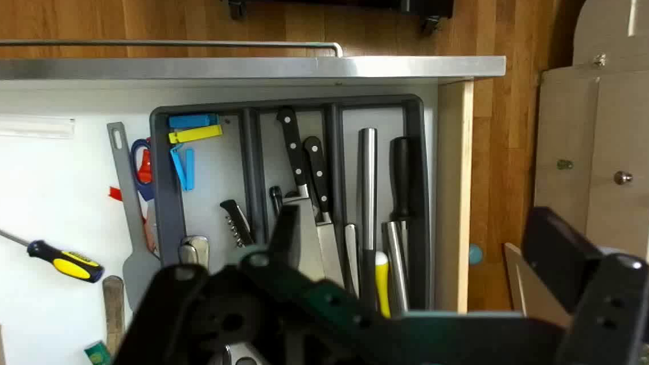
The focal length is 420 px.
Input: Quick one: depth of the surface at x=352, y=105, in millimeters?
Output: 539 mm from the camera.
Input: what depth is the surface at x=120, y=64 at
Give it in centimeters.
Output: 39 cm or so.
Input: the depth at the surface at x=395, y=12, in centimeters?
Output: Estimated at 120 cm.
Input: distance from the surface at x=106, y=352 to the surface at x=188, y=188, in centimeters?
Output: Roughly 27 cm.
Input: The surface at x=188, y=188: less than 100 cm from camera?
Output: yes
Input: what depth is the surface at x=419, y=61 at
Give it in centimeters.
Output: About 40 cm from the camera.
